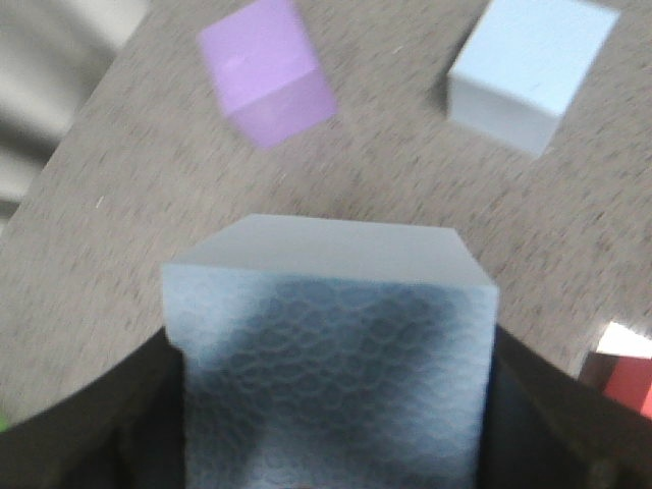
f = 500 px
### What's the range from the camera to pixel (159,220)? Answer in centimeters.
35.6 cm.

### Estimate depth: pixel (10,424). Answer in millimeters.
343 mm.

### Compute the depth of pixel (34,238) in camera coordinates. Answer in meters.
0.379 m.

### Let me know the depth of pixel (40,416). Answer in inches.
2.8 in.

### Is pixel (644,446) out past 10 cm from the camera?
Nope.

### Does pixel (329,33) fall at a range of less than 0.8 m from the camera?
Yep.

